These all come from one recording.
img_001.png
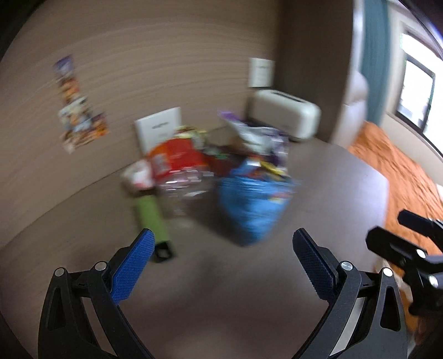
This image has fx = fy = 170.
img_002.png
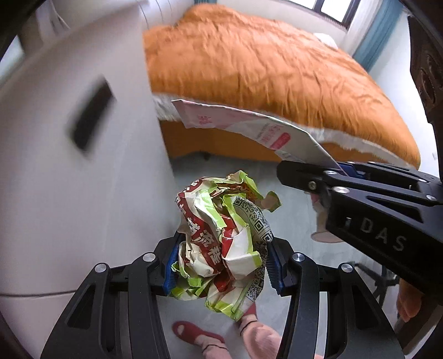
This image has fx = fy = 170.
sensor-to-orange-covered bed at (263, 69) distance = 0.49m
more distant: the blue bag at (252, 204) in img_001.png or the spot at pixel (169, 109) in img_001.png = The spot at pixel (169, 109) in img_001.png
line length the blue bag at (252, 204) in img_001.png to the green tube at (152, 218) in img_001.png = 0.12m
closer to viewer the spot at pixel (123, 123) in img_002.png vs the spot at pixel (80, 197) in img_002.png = The spot at pixel (80, 197) in img_002.png
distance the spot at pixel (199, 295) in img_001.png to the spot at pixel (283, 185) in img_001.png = 0.15m
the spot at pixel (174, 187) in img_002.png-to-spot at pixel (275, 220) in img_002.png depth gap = 0.19m
